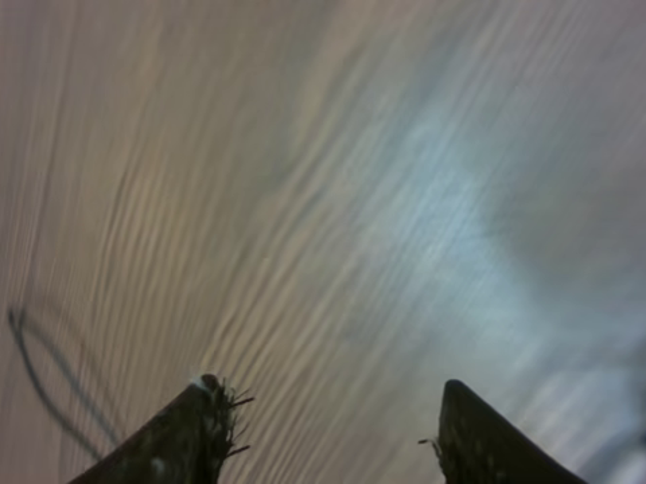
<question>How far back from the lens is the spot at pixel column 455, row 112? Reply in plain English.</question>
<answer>Its depth is about 19.8 cm.</answer>
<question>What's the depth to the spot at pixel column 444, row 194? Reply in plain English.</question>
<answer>Close to 20.7 cm.</answer>
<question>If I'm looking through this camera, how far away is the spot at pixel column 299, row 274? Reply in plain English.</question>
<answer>25.9 cm from the camera.</answer>
